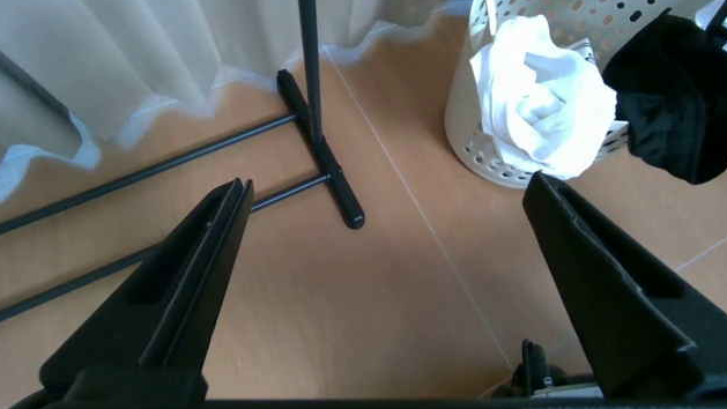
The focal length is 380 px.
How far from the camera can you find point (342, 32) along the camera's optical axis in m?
0.876

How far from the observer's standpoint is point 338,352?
69.9cm

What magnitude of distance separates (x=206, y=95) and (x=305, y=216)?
13.57 inches

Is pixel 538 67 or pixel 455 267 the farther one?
pixel 455 267

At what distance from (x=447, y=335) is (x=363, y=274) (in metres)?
0.200

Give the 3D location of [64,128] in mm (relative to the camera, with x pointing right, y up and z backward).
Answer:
(-569, 144, -707)

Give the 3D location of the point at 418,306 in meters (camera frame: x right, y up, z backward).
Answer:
(0.109, -0.200, -0.742)

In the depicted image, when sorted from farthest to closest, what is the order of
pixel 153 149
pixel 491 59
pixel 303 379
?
1. pixel 153 149
2. pixel 303 379
3. pixel 491 59

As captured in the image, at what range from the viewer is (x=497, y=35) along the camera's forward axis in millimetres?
516

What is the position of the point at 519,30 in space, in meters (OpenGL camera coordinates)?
(0.215, 0.240, -0.521)

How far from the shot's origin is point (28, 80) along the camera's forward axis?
0.605 metres

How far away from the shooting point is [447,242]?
0.794 meters

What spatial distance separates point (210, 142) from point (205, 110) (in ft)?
0.310

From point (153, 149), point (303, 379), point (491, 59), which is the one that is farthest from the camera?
point (153, 149)

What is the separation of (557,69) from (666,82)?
0.585 ft

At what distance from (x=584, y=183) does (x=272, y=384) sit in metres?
0.788

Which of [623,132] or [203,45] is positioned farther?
[203,45]

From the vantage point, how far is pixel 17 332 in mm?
670

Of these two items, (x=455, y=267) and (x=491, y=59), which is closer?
(x=491, y=59)

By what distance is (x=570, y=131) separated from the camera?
490mm

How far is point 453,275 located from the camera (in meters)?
0.770

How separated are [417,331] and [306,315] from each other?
21.4 centimetres

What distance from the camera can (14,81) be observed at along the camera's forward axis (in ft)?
1.933
